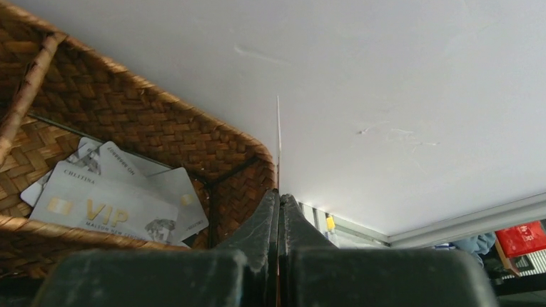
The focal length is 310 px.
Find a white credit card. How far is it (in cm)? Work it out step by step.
Location: (86, 202)
Opposite edges: (44, 189), (175, 219)
Size in pixels = √((175 − 44)² + (219 − 189)²) = 134 px
Physical size ≈ 8.5 cm
Depth = focal length × physical size ÷ size in pixels = 310 × 8.5 ÷ 134 = 19.7 cm
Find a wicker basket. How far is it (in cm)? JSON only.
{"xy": [93, 101], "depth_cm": 18.1}
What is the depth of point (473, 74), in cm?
22.5
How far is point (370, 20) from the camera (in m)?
0.178
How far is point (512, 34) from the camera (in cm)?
19.6
